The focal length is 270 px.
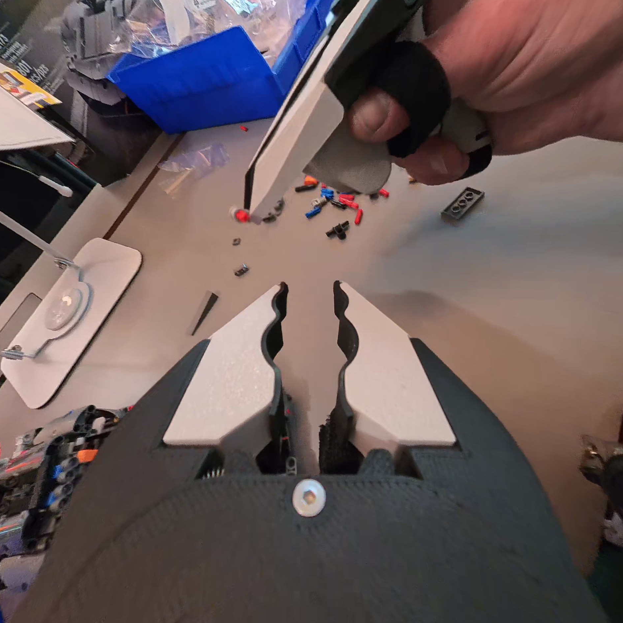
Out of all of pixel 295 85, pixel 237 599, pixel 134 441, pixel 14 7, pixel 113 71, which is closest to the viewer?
pixel 237 599

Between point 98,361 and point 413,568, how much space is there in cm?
37.7

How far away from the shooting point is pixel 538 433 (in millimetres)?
149

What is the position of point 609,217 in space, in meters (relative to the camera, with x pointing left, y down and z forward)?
(-0.199, -0.063, 0.178)

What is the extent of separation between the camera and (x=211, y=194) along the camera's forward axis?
1.191 feet

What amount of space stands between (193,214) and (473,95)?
33.3 centimetres

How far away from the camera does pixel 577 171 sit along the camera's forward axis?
0.198 meters

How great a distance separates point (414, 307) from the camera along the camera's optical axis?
0.202 metres

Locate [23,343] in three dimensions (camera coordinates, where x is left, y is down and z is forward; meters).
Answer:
(0.405, 0.045, 0.375)

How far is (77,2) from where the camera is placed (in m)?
0.377

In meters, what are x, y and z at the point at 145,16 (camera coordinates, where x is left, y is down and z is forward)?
(0.205, -0.365, 0.331)

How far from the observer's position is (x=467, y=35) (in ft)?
0.346

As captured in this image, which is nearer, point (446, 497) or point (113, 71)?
point (446, 497)

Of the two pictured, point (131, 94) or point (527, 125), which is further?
point (131, 94)

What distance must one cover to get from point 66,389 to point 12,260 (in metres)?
1.071

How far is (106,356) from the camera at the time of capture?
1.013ft

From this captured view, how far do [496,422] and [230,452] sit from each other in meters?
0.065

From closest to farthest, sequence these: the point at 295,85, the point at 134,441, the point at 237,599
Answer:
1. the point at 237,599
2. the point at 134,441
3. the point at 295,85

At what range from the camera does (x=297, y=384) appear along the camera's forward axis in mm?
211

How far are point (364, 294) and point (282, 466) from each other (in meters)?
0.143

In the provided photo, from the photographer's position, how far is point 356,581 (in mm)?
40

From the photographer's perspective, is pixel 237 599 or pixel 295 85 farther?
pixel 295 85

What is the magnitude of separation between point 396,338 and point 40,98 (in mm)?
462
